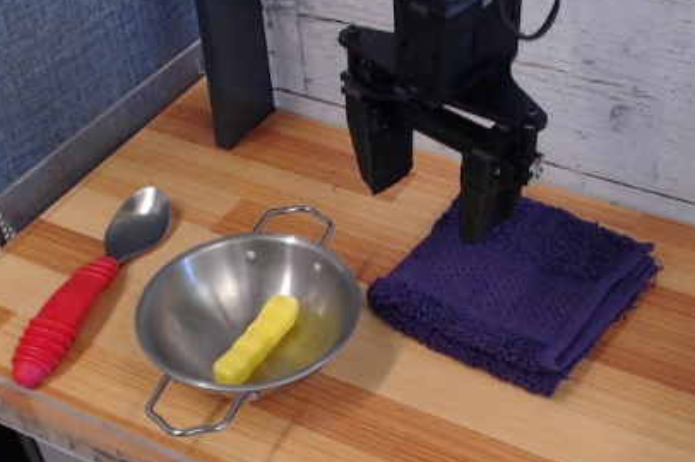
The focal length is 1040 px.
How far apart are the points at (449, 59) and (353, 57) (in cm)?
6.5
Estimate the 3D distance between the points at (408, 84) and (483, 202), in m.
0.055
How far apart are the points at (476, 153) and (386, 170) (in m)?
0.071
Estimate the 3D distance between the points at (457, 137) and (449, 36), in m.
0.047
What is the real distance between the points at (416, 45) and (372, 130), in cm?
5.6
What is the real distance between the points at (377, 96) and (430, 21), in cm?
5.8
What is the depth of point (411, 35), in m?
0.394
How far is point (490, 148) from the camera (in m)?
0.402
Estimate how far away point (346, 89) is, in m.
0.451
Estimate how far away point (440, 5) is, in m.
0.370
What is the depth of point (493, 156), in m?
0.399
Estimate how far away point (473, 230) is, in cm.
43.2
